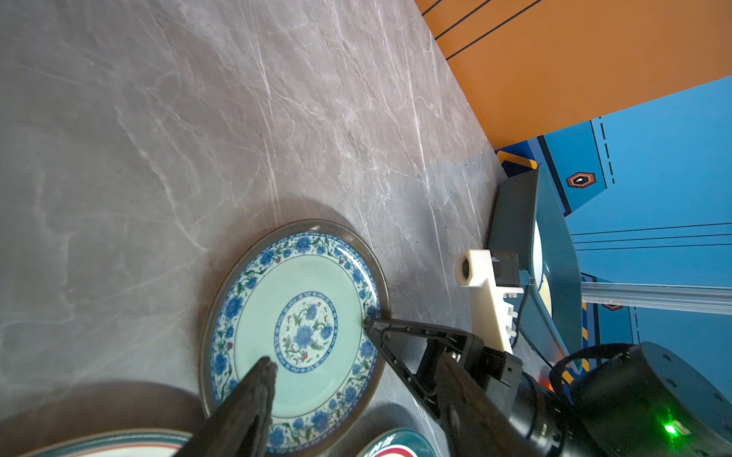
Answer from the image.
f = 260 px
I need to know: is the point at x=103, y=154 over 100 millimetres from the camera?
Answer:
Yes.
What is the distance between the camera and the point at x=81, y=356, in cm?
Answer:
11.8 centimetres from the camera.
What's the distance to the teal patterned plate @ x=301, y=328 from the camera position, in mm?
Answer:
Roughly 191 millimetres from the viewpoint.
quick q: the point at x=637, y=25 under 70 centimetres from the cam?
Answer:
Yes.
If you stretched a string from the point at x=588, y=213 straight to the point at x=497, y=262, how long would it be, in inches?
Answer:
Roughly 20.6 inches in a straight line.
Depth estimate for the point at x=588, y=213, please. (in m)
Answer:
About 0.570 metres from the camera.
